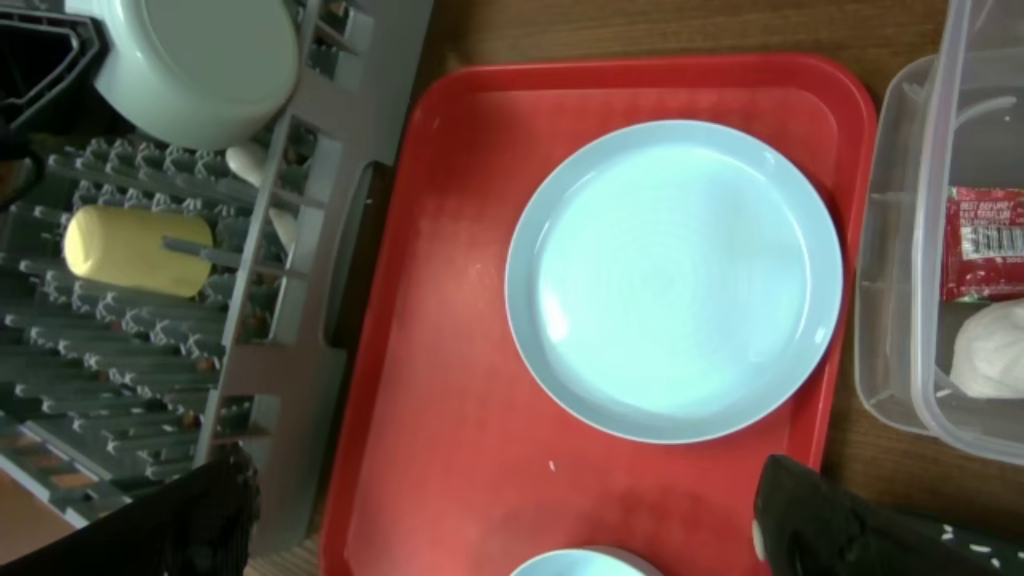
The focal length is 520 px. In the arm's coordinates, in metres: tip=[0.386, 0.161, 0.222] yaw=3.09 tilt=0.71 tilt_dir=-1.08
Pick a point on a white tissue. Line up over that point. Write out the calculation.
White tissue: pixel (986, 375)
Where the gripper would land: (667, 408)
Gap right in the picture ≈ 0.135 m
Gap up in the picture ≈ 0.019 m
Picture right, in the arm's axes = (cos(yaw), sin(yaw)) = (cos(3.09), sin(3.09)) = (-0.999, 0.052)
Picture up, in the arm's axes = (-sin(yaw), cos(yaw)) = (-0.052, -0.999)
Move = gap right · picture right + gap up · picture up = 0.135 · (-0.999, 0.052) + 0.019 · (-0.052, -0.999) = (-0.136, -0.012) m
New position = tip + move = (0.386, 0.161) + (-0.136, -0.012) = (0.250, 0.149) m
Distance to move = √((-0.136)² + (-0.012)²) = 0.137 m
Lined up before the move (within 0.02 m)? 0.137 ≥ 0.02, so no
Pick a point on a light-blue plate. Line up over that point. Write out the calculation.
Light-blue plate: pixel (674, 272)
Where the gripper would land: (667, 408)
Gap right in the picture ≈ 0.007 m
Gap up in the picture ≈ 0.078 m
Picture right, in the arm's axes = (cos(yaw), sin(yaw)) = (cos(3.09), sin(3.09)) = (-0.999, 0.052)
Picture up, in the arm's axes = (-sin(yaw), cos(yaw)) = (-0.052, -0.999)
Move = gap right · picture right + gap up · picture up = 0.007 · (-0.999, 0.052) + 0.078 · (-0.052, -0.999) = (-0.011, -0.078) m
New position = tip + move = (0.386, 0.161) + (-0.011, -0.078) = (0.375, 0.083) m
Distance to move = √((-0.011)² + (-0.078)²) = 0.079 m
Lined up before the move (within 0.02 m)? 0.079 ≥ 0.02, so no
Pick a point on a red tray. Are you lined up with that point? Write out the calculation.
Red tray: pixel (482, 482)
Where the gripper would land: (667, 408)
Gap right in the picture ≈ -0.121 m
Gap up in the picture ≈ -0.052 m
Picture right, in the arm's axes = (cos(yaw), sin(yaw)) = (cos(3.09), sin(3.09)) = (-0.999, 0.052)
Picture up, in the arm's axes = (-sin(yaw), cos(yaw)) = (-0.052, -0.999)
Move = gap right · picture right + gap up · picture up = -0.121 · (-0.999, 0.052) + (-0.052) · (-0.052, -0.999) = (0.124, 0.046) m
New position = tip + move = (0.386, 0.161) + (0.124, 0.046) = (0.510, 0.207) m
Distance to move = √(0.124² + 0.046²) = 0.132 m
Lined up (within 0.02 m)? 0.132 ≥ 0.02, so no
